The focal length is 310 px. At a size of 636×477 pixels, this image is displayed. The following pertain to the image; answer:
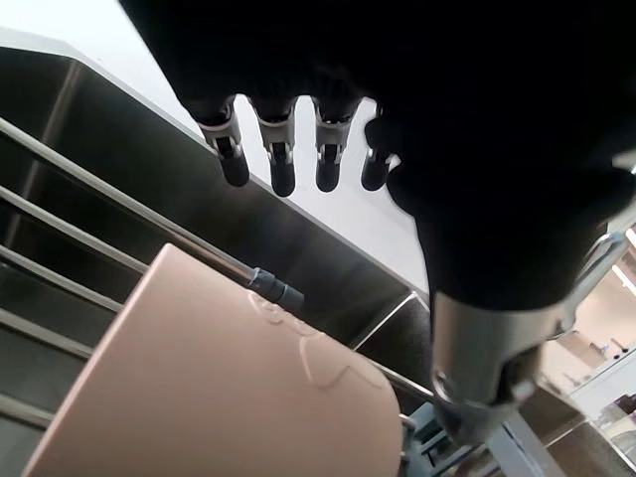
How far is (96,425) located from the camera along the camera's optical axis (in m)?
0.090

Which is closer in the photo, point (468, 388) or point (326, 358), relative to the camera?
point (468, 388)

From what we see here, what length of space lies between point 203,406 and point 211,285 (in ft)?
0.148

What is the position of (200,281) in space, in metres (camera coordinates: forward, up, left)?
(0.127, -0.010, 0.051)

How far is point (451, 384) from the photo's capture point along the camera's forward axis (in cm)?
9.6

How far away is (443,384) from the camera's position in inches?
3.85

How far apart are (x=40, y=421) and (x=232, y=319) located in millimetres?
84

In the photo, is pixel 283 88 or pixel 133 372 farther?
pixel 133 372

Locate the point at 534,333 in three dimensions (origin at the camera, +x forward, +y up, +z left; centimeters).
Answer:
(7.6, -1.9, -5.1)

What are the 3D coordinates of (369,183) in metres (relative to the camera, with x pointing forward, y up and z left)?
(0.160, 0.038, -0.023)

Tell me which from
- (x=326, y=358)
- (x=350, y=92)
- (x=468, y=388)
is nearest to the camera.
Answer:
(x=350, y=92)

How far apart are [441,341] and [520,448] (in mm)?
167

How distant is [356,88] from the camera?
0.203ft

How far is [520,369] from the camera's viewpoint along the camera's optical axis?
8.4 centimetres

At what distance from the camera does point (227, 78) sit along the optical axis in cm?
6.7

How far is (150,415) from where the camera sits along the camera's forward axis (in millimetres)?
97

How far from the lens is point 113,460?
8.5cm

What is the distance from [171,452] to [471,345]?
3.65 inches

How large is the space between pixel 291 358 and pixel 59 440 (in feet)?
0.231

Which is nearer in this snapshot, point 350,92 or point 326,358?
point 350,92

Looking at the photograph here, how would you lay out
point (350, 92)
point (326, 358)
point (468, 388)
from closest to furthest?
point (350, 92), point (468, 388), point (326, 358)

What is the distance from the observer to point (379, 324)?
1.345ft
